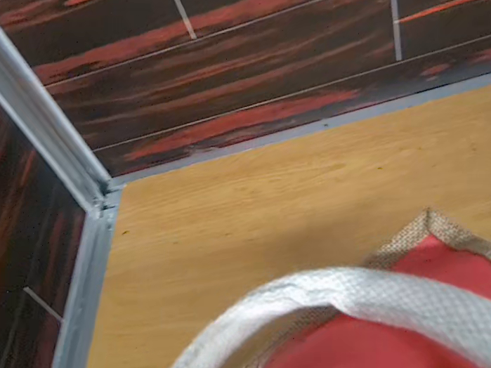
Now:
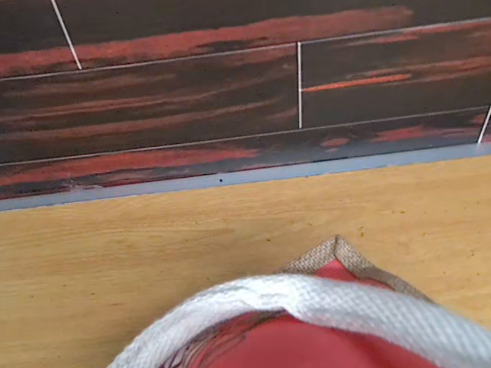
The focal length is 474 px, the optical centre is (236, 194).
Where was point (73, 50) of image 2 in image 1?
[187, 23]
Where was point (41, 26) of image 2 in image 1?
[159, 6]
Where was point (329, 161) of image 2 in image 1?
[433, 89]
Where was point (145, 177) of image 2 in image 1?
[256, 132]
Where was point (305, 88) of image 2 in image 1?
[400, 19]
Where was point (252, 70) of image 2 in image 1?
[349, 10]
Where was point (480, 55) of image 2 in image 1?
out of view
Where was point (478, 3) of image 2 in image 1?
out of view
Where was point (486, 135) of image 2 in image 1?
out of view
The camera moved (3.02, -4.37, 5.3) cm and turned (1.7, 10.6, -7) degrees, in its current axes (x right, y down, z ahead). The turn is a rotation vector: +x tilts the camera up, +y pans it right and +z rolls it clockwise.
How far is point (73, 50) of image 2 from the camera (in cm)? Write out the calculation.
Match in image 1: (187, 23)
Lens distortion: small, but non-square pixels can throw off triangulation
Depth ≈ 46.2 cm
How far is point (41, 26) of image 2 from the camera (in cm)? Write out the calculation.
Match in image 1: (159, 6)
Lens distortion: small, but non-square pixels can throw off triangulation
Depth ≈ 44.4 cm
